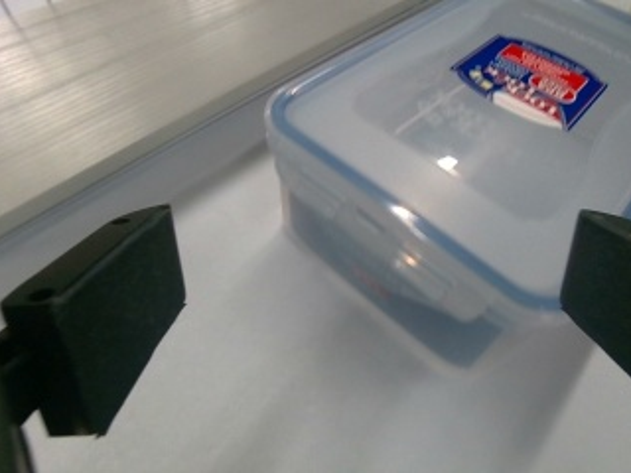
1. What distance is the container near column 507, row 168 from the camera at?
around 142 millimeters
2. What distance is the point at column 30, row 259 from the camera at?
around 191 millimeters
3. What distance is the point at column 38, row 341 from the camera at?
around 64 millimeters
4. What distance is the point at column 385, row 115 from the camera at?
around 153 millimeters
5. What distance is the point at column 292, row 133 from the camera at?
around 148 millimeters
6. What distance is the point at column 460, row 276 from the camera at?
around 126 millimeters
